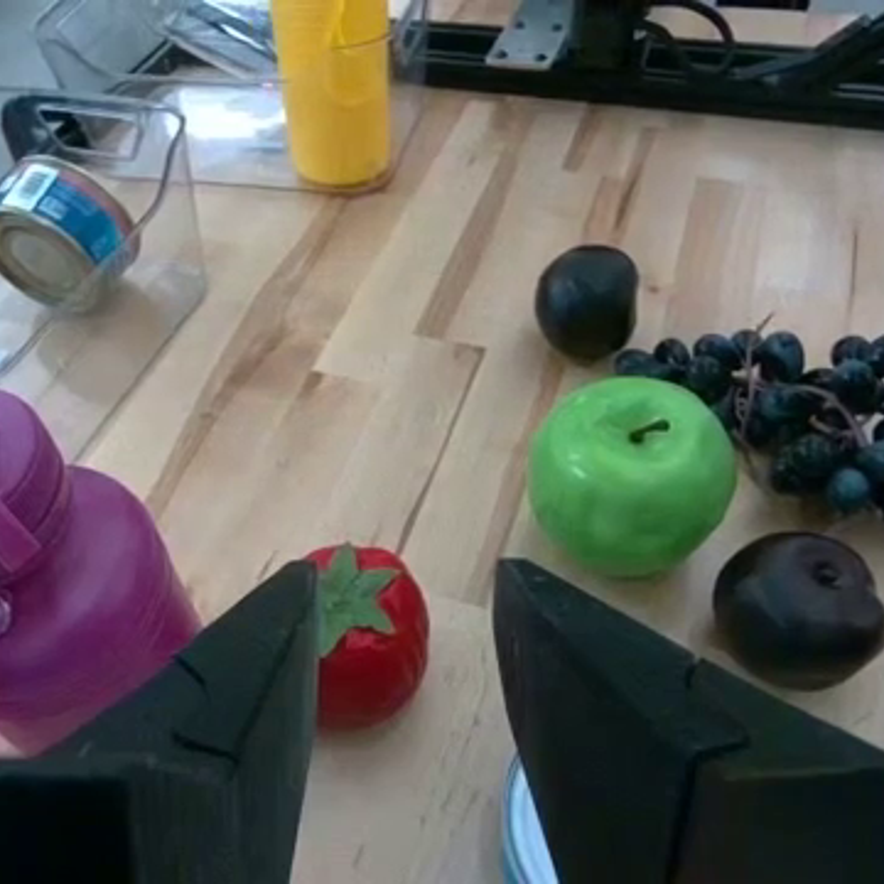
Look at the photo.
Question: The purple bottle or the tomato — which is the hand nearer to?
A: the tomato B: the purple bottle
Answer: B

